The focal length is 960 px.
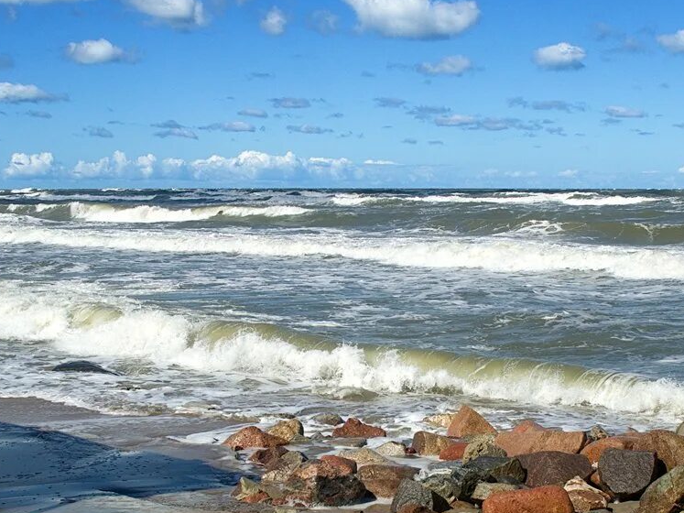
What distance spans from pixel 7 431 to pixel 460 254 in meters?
15.6

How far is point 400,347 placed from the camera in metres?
11.4

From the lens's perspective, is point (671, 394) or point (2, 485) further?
point (671, 394)

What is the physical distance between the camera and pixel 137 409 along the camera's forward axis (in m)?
9.67

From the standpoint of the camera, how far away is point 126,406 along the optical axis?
9850 mm

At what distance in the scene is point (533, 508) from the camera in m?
5.43

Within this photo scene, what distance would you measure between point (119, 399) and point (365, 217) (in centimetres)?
2961

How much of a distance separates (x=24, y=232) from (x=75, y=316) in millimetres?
21750

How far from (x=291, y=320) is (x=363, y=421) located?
452cm

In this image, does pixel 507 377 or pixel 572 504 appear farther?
pixel 507 377

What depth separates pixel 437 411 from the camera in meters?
9.50

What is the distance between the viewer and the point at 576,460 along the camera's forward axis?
6.56 metres

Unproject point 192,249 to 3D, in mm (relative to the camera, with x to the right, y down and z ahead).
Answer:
(-4161, -185, 27199)

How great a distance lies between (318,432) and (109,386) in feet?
10.7

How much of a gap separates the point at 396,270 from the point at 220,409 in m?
11.4

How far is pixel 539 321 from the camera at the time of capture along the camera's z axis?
1313cm

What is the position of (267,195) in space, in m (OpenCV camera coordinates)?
(-5.62, -4.64, 73.83)

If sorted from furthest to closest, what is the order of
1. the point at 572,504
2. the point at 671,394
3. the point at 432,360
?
the point at 432,360, the point at 671,394, the point at 572,504

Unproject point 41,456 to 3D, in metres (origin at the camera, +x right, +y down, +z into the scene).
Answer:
(-2.35, 1.57, 7.67)

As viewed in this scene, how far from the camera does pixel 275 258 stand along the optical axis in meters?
24.2

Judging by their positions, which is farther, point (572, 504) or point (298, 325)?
point (298, 325)

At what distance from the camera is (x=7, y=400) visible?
33.3 feet

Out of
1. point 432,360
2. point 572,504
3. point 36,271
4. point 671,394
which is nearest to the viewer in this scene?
point 572,504
